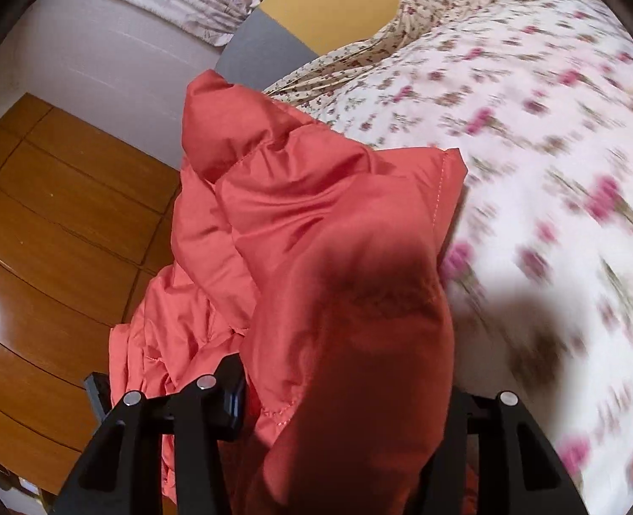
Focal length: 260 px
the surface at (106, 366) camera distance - 0.99 m.
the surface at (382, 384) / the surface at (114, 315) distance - 1.60 m.
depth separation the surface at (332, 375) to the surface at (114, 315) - 1.06 m.
